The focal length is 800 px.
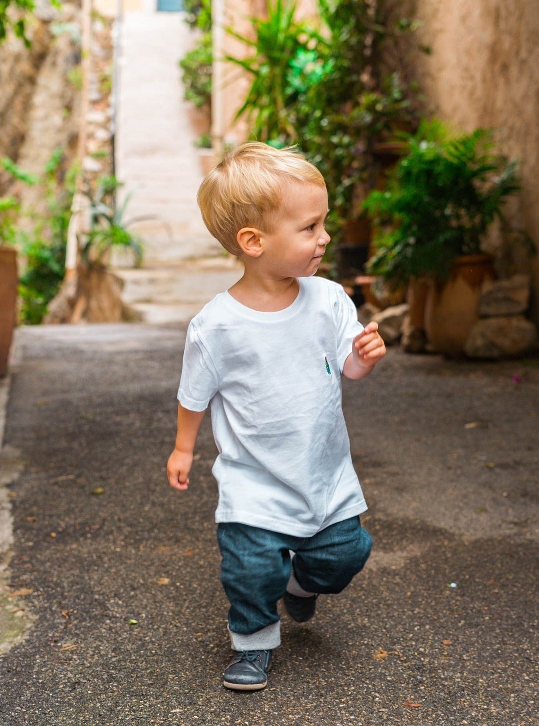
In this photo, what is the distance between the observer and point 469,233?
530 centimetres

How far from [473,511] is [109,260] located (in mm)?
8975

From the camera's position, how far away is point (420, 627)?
1.92 metres

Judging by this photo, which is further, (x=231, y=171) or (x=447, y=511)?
(x=447, y=511)

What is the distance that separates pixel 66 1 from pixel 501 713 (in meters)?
16.1

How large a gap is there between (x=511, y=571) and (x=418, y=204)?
10.8 ft

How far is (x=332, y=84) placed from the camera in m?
7.45

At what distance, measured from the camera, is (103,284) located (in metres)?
10.7

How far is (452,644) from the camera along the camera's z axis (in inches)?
71.9

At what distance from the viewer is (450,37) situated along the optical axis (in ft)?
20.5

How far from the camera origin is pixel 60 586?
7.09 ft

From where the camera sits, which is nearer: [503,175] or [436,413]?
[436,413]

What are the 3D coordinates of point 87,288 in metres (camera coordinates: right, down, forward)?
(-2.63, -1.07, 11.55)

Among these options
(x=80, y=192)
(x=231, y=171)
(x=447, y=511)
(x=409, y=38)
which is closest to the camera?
(x=231, y=171)

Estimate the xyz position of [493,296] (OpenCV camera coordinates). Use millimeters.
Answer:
(1463, -432, 5238)

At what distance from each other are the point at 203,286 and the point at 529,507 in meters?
7.23

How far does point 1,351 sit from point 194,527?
2673 mm

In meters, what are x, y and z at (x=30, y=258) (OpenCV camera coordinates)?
(-3.85, -1.69, 12.88)

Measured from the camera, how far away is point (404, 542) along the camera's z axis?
2426 mm

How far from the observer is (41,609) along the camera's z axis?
2.03 meters

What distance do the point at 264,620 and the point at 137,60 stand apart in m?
13.7

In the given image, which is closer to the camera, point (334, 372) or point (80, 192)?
point (334, 372)

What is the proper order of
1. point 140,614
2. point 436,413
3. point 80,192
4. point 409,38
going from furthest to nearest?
point 80,192 → point 409,38 → point 436,413 → point 140,614
